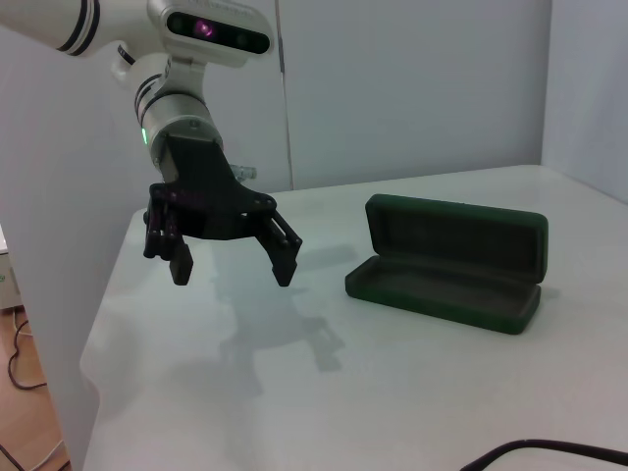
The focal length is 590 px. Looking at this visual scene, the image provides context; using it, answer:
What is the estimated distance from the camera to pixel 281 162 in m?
0.817

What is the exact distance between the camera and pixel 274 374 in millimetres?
439

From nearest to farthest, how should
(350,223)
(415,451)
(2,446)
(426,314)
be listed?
(415,451), (426,314), (350,223), (2,446)

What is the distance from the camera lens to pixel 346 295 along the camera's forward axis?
1.786 ft

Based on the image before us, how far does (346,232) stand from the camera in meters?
0.681

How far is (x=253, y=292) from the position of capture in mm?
553

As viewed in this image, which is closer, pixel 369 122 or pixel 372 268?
pixel 372 268

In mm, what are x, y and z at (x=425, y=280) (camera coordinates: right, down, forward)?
(96, 39, 543)

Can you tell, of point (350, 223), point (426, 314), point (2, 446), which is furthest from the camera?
point (2, 446)

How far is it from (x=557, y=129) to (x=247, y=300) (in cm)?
52.2

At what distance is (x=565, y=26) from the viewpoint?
76.4cm

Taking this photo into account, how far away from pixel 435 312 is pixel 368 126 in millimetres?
383

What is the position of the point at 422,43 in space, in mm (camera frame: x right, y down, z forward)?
(135, -256, 791)

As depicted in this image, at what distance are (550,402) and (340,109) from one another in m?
0.507

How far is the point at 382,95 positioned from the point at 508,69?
0.598 ft

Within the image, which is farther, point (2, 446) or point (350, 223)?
point (2, 446)

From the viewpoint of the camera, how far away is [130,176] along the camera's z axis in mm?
782

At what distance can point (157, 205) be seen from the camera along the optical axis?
1.269 ft

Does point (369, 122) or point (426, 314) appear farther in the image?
point (369, 122)

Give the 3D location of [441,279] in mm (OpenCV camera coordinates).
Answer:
(110, 38, 544)

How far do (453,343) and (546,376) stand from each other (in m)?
0.071

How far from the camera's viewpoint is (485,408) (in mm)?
402
